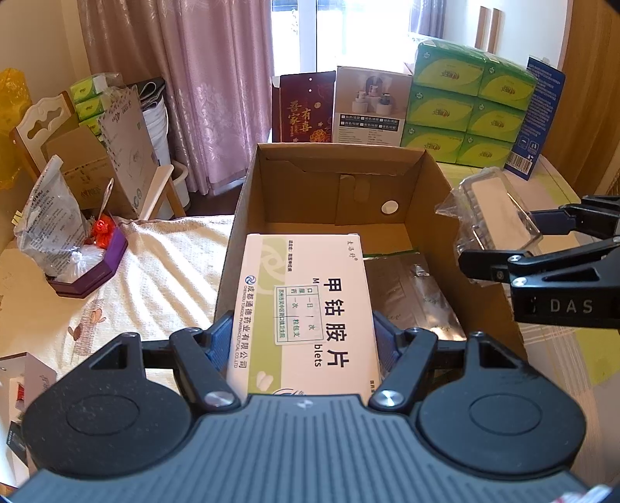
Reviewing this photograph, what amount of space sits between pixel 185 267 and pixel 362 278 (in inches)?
25.14

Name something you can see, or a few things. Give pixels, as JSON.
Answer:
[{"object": "carton", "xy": [248, 216]}]

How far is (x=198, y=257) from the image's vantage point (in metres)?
0.72

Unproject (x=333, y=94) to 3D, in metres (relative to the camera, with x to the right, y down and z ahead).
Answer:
(0.049, -0.259, 0.445)

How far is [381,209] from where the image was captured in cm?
38.6

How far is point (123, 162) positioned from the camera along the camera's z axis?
801 mm

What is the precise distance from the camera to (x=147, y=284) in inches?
25.96

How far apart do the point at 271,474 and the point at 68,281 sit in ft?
2.77

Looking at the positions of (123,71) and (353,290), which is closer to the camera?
(353,290)

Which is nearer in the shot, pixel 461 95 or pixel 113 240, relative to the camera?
pixel 461 95

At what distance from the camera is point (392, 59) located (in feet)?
1.46

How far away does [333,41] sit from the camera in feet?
4.11

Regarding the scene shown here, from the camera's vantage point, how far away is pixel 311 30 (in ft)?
3.93

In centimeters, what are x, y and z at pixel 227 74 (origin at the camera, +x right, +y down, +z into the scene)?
(-38.1, -84.5, 121.5)

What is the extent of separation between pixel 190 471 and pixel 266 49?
1.44 meters

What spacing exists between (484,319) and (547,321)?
0.442 feet

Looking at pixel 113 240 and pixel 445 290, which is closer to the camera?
pixel 445 290

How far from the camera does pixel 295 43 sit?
126.1 cm
